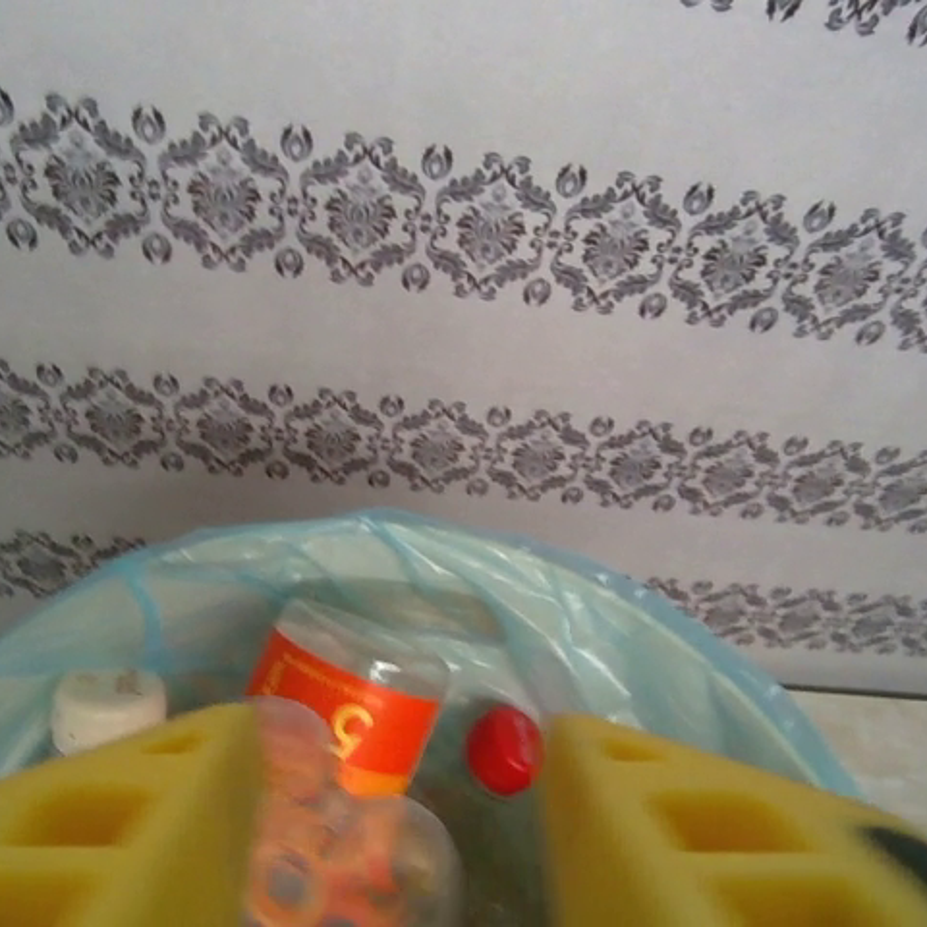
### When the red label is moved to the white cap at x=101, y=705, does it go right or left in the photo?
left

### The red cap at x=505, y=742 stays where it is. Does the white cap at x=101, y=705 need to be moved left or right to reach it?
right

